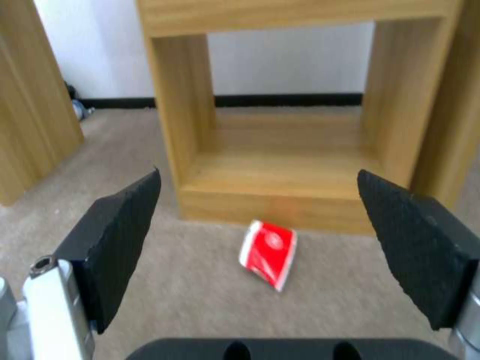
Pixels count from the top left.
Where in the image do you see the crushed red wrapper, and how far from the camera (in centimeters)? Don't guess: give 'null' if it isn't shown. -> [268, 253], 58.2 centimetres
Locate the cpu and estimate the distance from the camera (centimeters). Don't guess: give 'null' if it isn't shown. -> null
